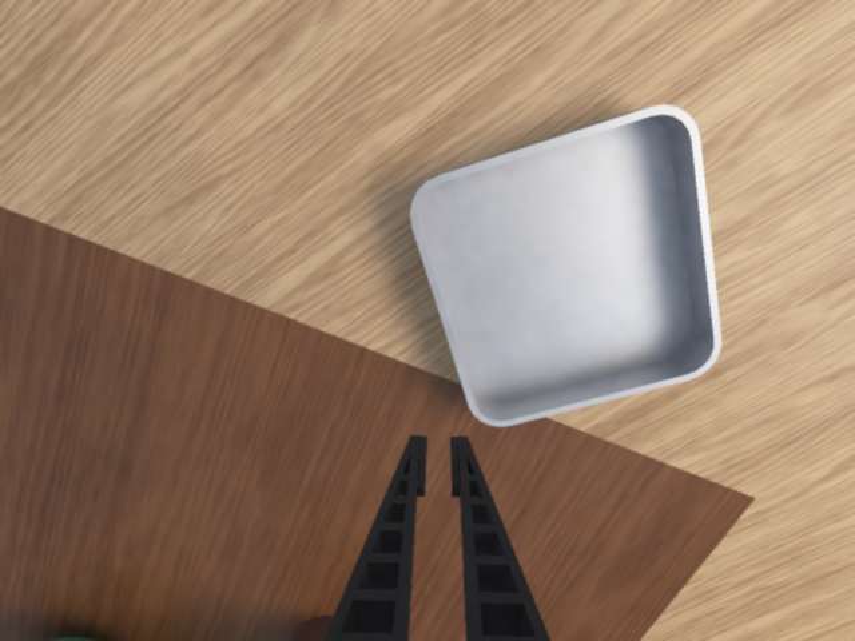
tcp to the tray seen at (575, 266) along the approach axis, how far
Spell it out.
Four inches.
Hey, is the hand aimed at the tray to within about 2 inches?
No.
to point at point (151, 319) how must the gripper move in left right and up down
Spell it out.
Left by six inches, up by zero inches.
